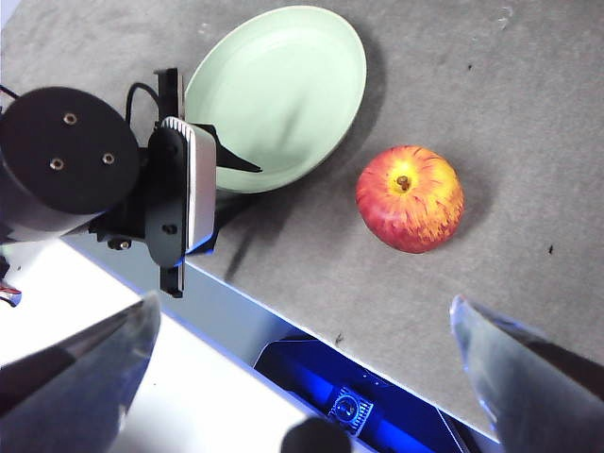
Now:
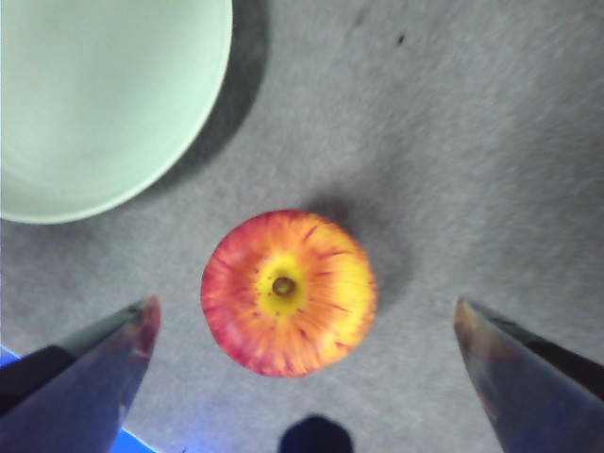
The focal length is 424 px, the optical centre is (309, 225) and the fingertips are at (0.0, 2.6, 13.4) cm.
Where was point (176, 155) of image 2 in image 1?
[334, 144]
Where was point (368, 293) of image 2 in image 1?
[455, 180]
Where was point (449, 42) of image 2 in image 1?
[501, 63]
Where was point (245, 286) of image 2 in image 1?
[381, 182]
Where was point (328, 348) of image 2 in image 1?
[432, 205]
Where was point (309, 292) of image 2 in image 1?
[419, 178]
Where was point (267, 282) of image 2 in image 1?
[394, 179]
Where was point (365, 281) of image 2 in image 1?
[453, 173]
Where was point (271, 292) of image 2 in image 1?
[396, 183]
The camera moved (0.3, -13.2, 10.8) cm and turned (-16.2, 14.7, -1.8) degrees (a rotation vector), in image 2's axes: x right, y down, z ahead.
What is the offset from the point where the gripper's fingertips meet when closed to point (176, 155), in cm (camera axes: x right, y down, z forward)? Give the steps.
In image 1: (334, 144)
Lens distortion: small
With the camera's turn undone = (334, 144) rotated by (16.2, -14.7, 1.8) degrees = (225, 4)
Parallax in y = 4 − 155 = -151 px
Pixels from centre = 4 − 225 = -221 px
Depth = (focal length × move down − pixels from centre × move ahead) / parallax = (424 × (-13.2) − (-221) × 10.8) / (-151) = (-5596.8 − (-2386.8)) / (-151) = -3210 / (-151) = 21.3 cm
Right of the camera = (x − centre x) × depth / focal length = (176 − 309) × 21.3 / 424 = -6.7 cm
Down from the camera = (y − centre y) × depth / focal length = (155 − 225) × 21.3 / 424 = -3.5 cm
Offset = (right, down, depth) − fingertips = (-6.7, -3.5, 21.3) − (0.0, 2.6, 13.4) = (-6.7, -6.1, 7.9) cm
Between the fingers? no
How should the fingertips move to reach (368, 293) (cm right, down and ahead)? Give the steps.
In image 1: (455, 180)
Lens distortion: small
With the camera's turn undone = (455, 180) rotated by (16.2, -14.7, 1.8) degrees = (349, 60)
Parallax in y = 60 − 293 = -233 px
Pixels from centre = 60 − 225 = -165 px
Depth = (focal length × move down − pixels from centre × move ahead) / parallax = (424 × (-13.2) − (-165) × 10.8) / (-233) = (-5596.8 − (-1782)) / (-233) = -3814.8 / (-233) = 16.4 cm
Right of the camera = (x − centre x) × depth / focal length = (368 − 309) × 16.4 / 424 = 2.3 cm
Down from the camera = (y − centre y) × depth / focal length = (293 − 225) × 16.4 / 424 = 2.6 cm
Offset = (right, down, depth) − fingertips = (2.3, 2.6, 16.4) − (0.0, 2.6, 13.4) = (2.3, 0.0, 3.0) cm
Between the fingers? no
